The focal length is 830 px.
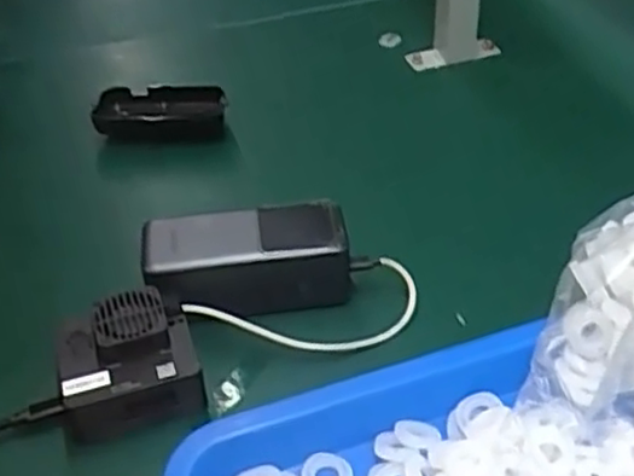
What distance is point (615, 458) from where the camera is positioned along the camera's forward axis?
1.345 feet

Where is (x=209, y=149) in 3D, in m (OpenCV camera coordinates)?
(-0.089, -0.073, 0.684)

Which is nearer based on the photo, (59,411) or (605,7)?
(59,411)

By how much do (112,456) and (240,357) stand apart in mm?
99

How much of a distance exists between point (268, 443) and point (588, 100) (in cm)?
63.0

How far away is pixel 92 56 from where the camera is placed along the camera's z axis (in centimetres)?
81.2

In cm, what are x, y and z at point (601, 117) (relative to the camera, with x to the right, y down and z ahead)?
(32.2, -13.6, 92.9)

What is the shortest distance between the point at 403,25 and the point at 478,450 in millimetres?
550

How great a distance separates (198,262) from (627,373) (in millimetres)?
253

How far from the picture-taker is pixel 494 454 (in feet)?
1.349

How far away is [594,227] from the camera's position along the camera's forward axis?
0.503 metres

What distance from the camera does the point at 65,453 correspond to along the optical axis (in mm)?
454

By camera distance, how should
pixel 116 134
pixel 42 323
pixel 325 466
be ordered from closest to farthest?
pixel 325 466, pixel 42 323, pixel 116 134

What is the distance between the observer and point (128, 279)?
50.0 cm

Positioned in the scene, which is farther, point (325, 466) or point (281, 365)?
point (281, 365)

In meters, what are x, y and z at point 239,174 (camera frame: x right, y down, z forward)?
(-0.063, -0.051, 0.669)

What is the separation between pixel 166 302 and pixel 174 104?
0.252 m

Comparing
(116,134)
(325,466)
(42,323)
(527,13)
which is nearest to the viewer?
(325,466)

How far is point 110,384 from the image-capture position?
46.0 cm

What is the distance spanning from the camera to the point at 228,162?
2.224 feet

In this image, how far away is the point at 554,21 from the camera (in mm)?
837

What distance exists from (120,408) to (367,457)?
0.140 metres
